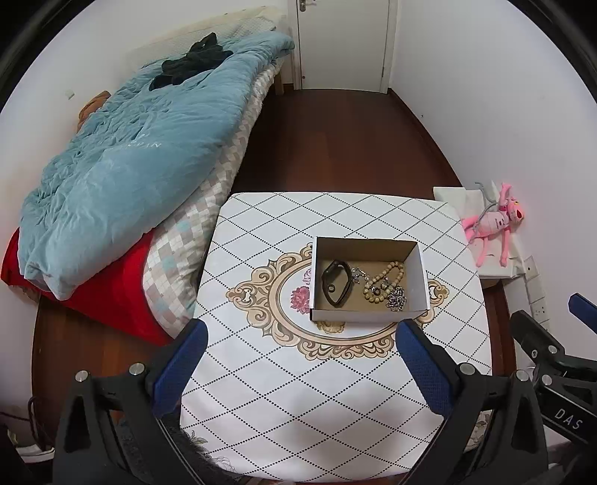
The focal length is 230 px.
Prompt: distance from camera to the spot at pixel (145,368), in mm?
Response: roughly 65 millimetres

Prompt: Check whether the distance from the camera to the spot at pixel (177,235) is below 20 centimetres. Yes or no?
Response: no

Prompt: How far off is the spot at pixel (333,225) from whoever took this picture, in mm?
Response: roughly 450 millimetres

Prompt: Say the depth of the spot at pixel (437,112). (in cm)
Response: roughly 106.3 centimetres

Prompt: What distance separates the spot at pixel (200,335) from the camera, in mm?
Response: roughly 99 millimetres

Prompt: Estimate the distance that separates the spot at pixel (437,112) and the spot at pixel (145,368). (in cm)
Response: roughly 166.5 centimetres

